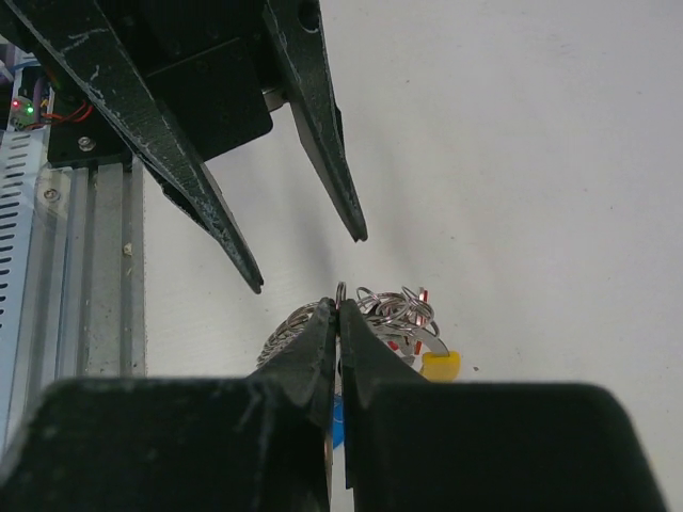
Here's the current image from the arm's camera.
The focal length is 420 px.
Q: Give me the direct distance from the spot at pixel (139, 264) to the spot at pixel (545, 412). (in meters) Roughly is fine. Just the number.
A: 0.35
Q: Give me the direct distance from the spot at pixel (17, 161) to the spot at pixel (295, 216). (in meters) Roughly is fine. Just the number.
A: 0.26
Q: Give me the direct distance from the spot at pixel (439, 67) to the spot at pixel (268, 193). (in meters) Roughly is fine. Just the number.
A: 0.25
